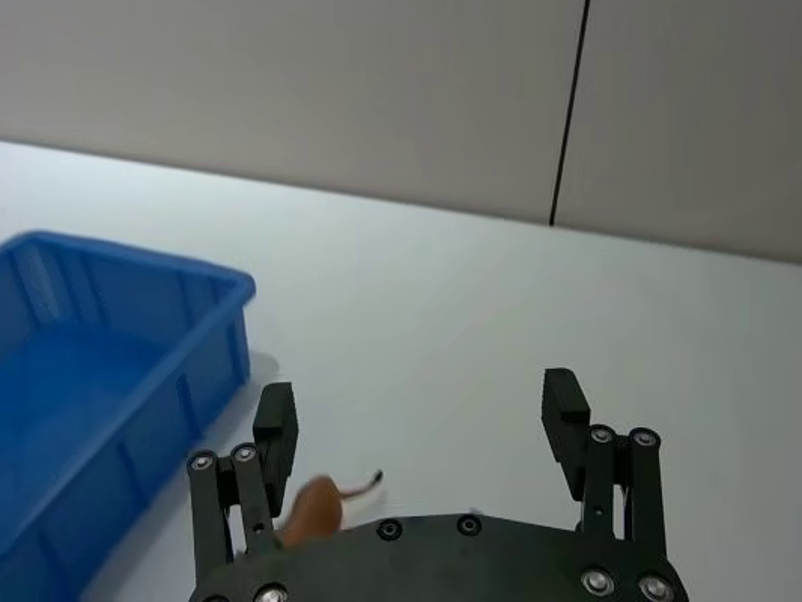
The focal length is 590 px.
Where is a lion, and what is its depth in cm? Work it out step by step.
Location: (318, 513)
Endpoints: (307, 483), (342, 518)
Apparent span = sqrt((342 - 307)**2 + (518 - 483)**2) = 49 px
Real span ~ 2.2 cm
Distance from the camera = focal length * real span / apparent span = 590 * 2.2 / 49 = 26.5 cm
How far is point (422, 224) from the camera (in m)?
0.559
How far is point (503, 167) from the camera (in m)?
0.555
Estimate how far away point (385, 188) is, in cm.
60.3
